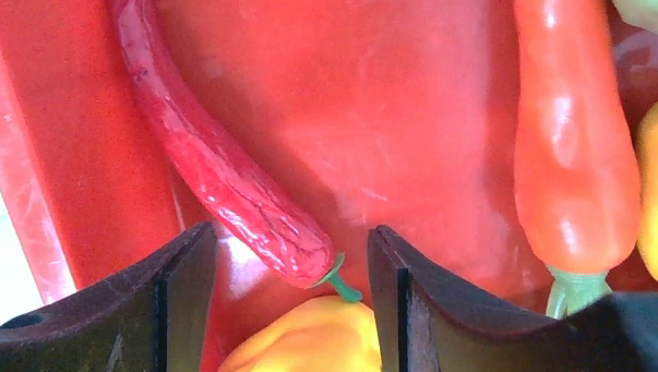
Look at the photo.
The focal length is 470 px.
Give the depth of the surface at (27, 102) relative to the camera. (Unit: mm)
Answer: 119 mm.
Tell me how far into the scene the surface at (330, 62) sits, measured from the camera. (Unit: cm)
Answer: 18 cm.
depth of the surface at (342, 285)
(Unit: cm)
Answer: 20 cm.
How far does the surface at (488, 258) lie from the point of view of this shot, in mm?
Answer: 216 mm.
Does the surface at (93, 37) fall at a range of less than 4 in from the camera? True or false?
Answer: False.
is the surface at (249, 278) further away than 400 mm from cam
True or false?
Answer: False.
